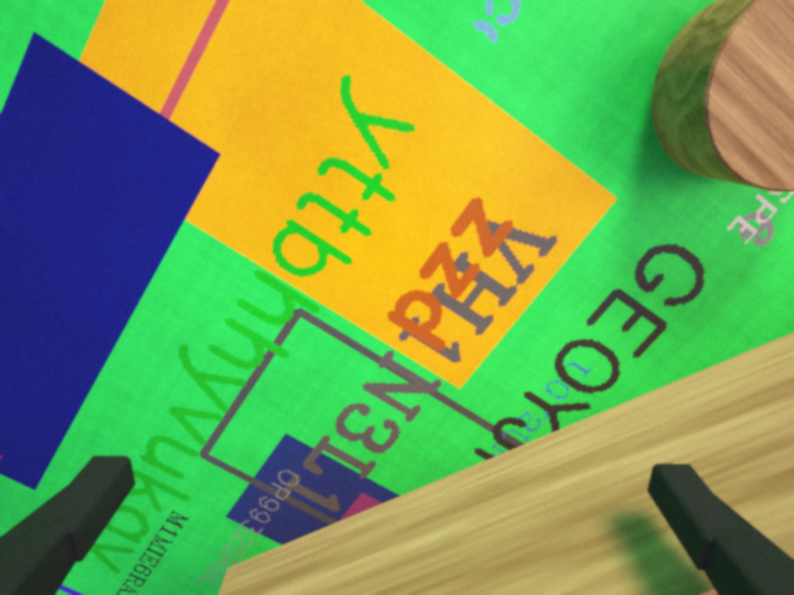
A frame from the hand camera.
Which direction and how far sideways to align the fingertips with the cylinder?
(1) 2.4 in to the left
(2) 2.4 in to the right
(2) 2.4 in to the right

For the gripper to line up with the spot at pixel 514,111, what vertical move in the gripper's frame is needed?
(1) 2.5 in down
(2) 2.5 in up
(2) 2.5 in up

If I want the fingers aimed exactly at the spot at pixel 558,238, how do I shift them without going forward?
(1) 1.6 in to the left, then 1.4 in down
(2) 1.6 in to the right, then 1.4 in down
(3) 1.6 in to the right, then 1.4 in up
(4) 1.6 in to the left, then 1.4 in up
(3) 1.6 in to the right, then 1.4 in up

L/R offset to the spot at pixel 514,111 from the tips?
(1) 1.1 in to the left
(2) 1.1 in to the right
(2) 1.1 in to the right

L/R offset to the spot at pixel 556,456 from the tips?
(1) 1.7 in to the right
(2) 1.7 in to the left
(1) 1.7 in to the right

Would the hand remain short of the spot at pixel 556,456 following a 3.2 in forward move along its axis?
(1) No
(2) Yes
(1) No

Find the gripper-frame vertical offset from the pointing axis to the cylinder.
(1) 2.6 in up
(2) 2.6 in down
(1) 2.6 in up

